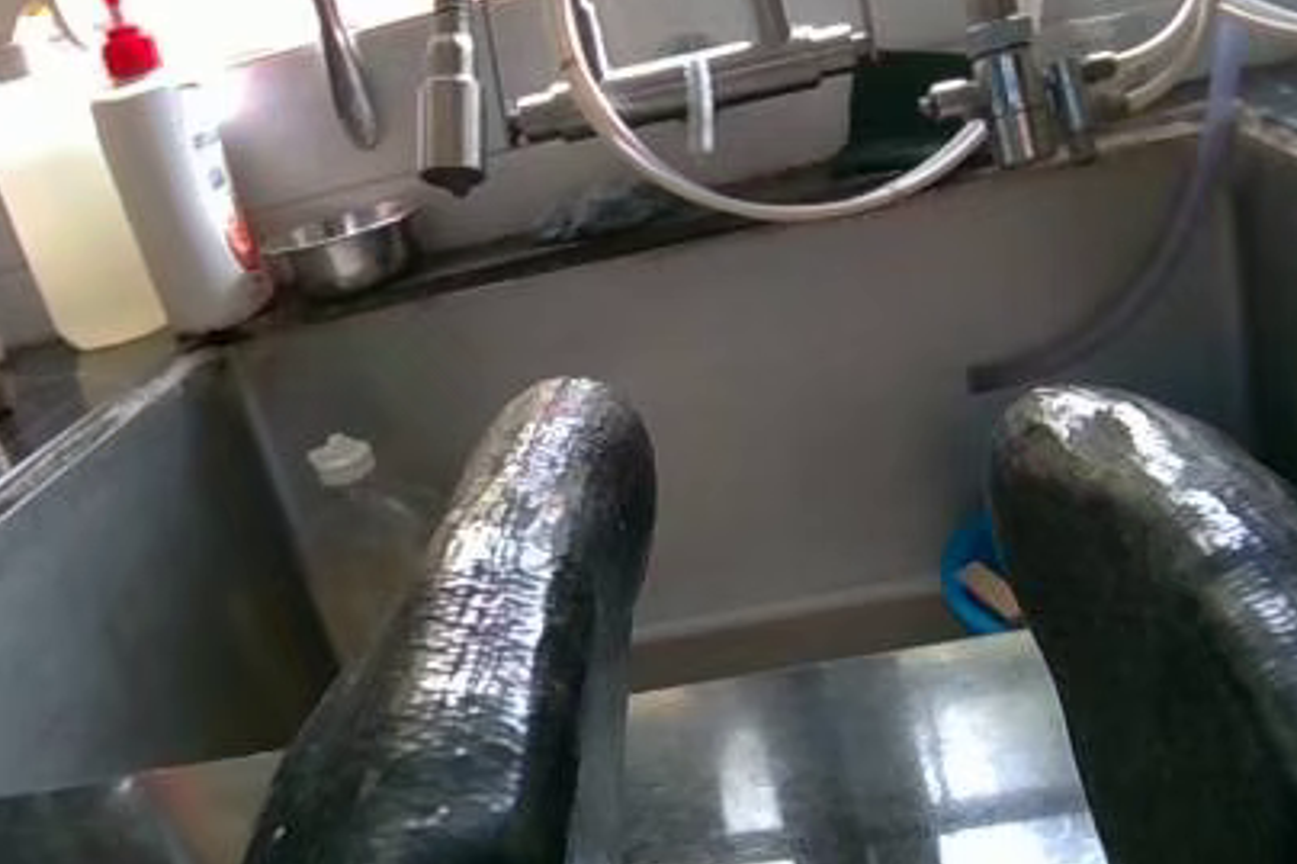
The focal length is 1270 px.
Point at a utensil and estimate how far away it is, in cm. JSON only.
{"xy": [332, 261], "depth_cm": 67.0}
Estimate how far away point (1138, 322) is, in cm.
63.9
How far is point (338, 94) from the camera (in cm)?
70.0
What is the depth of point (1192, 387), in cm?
64.8
